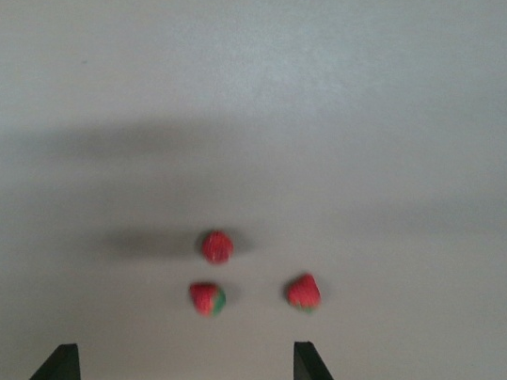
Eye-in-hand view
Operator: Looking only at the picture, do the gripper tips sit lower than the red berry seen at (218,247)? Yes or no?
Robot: Yes.
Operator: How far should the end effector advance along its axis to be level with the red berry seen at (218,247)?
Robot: Looks like 18.0 centimeters.
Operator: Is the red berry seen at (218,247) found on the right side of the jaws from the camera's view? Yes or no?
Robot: Yes
